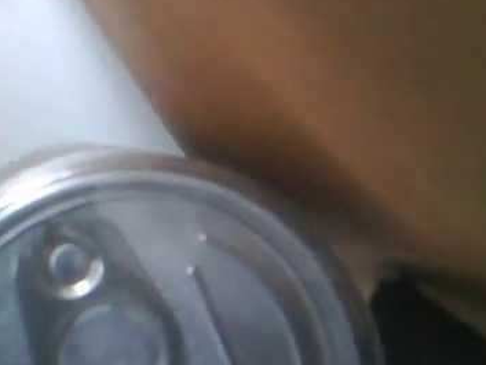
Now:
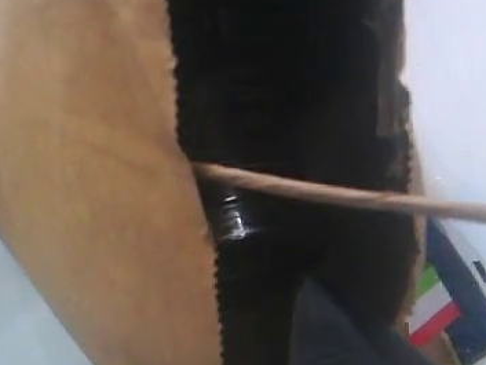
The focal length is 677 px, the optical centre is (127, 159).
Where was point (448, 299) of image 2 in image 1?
out of view
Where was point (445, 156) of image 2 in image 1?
out of view
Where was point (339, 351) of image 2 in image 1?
on the gripper
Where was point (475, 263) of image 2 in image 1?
out of view
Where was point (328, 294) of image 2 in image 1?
on the gripper
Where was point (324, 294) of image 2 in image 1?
on the gripper
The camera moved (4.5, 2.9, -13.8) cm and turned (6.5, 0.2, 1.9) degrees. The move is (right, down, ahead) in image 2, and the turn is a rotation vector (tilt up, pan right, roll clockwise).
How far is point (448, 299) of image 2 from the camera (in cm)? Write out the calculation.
Same point in image 1: out of view, so can't triangulate
Depth ≈ 34.9 cm
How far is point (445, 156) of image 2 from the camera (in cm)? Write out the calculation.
Same point in image 1: out of view, so can't triangulate
Depth ≈ 37.4 cm
